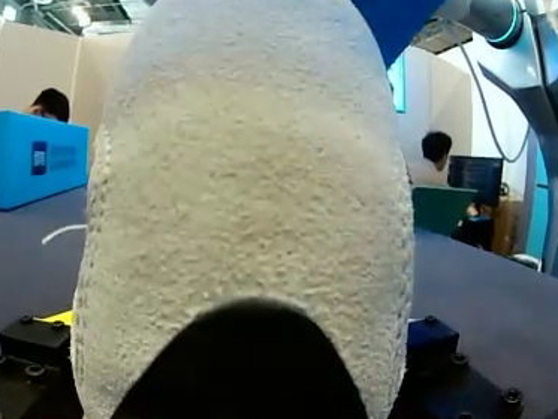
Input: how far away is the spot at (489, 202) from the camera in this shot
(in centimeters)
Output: 204.6 cm from the camera.
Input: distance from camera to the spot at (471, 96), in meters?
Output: 2.622 m.
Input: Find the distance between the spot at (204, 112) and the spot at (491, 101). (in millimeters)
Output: 3505 mm or so.
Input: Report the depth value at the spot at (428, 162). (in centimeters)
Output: Estimated at 203.2 cm.
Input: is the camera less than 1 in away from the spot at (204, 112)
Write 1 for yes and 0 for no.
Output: 0
